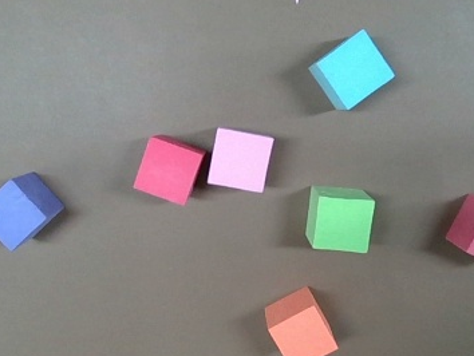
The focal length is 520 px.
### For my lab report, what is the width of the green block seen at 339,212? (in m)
About 0.067 metres.

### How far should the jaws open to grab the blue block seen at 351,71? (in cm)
Somewhere near 6.7 centimetres.

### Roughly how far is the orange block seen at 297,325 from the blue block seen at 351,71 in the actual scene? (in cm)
About 28.2 centimetres, straight-line.

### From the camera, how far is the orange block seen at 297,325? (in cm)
The camera is 58.2 centimetres from the orange block seen at 297,325.

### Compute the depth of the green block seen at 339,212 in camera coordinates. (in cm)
The depth is 56.1 centimetres.

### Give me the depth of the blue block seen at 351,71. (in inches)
Roughly 21.0 inches from the viewpoint.

